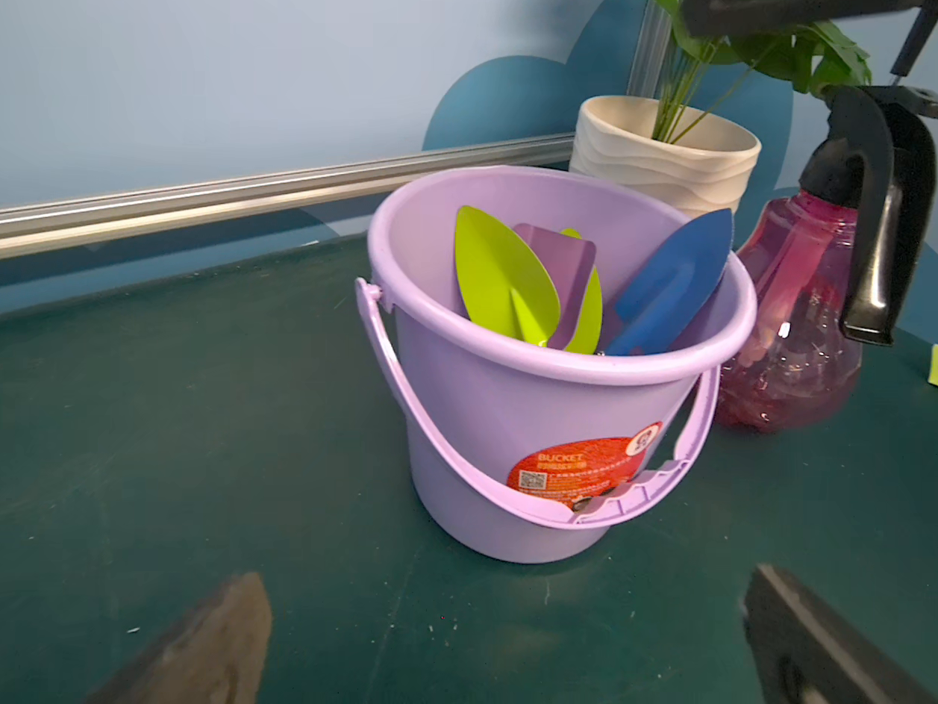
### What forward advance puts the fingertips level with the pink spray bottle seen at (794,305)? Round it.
around 0.26 m

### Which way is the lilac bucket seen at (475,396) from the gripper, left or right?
left

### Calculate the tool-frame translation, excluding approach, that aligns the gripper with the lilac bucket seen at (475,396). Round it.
left by 0.01 m, then down by 0.05 m

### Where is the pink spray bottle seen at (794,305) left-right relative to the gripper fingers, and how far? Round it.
right by 0.21 m

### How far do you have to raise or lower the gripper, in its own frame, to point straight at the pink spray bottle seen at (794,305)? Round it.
down by 0.09 m

